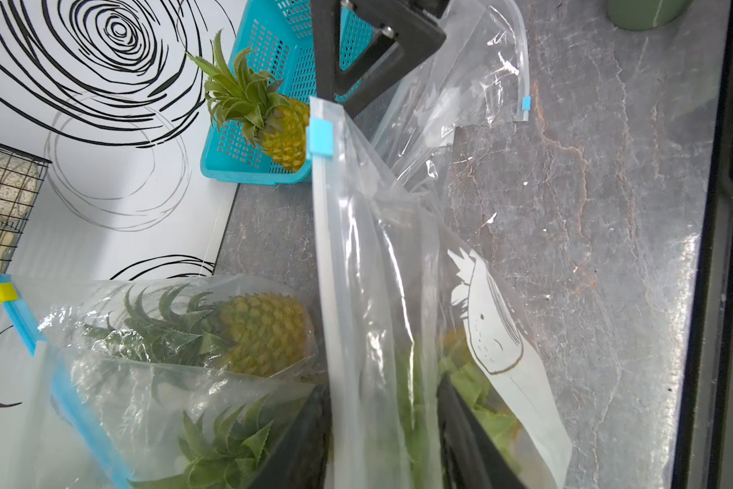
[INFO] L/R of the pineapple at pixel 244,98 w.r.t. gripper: left
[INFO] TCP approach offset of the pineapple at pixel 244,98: 33.4 centimeters
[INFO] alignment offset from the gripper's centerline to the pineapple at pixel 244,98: left by 17.3 centimeters, up by 6.2 centimeters
